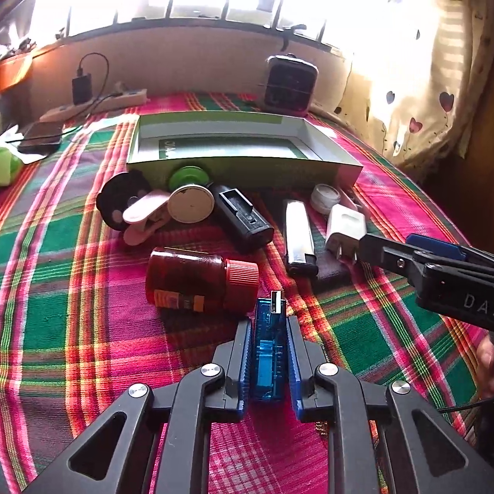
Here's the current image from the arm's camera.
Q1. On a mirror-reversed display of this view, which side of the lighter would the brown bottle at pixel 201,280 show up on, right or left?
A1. right

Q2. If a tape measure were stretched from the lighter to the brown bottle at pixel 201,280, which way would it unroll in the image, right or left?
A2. left

